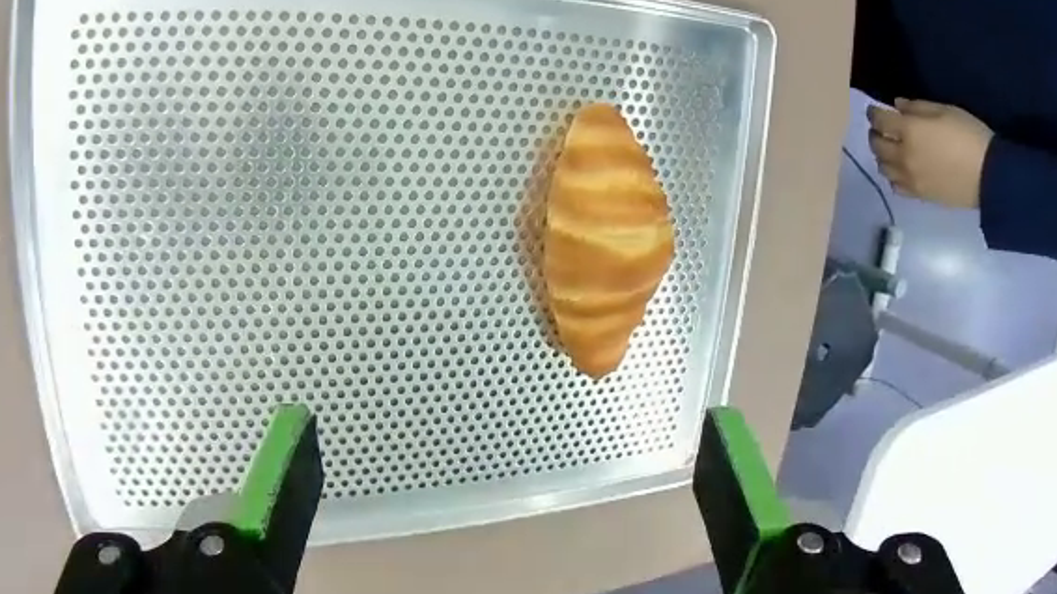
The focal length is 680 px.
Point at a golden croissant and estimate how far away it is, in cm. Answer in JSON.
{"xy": [607, 236], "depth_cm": 32.1}
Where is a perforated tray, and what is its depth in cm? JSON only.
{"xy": [279, 157], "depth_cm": 30.4}
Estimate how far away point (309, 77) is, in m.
0.300
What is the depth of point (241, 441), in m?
0.328
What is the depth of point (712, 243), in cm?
40.3
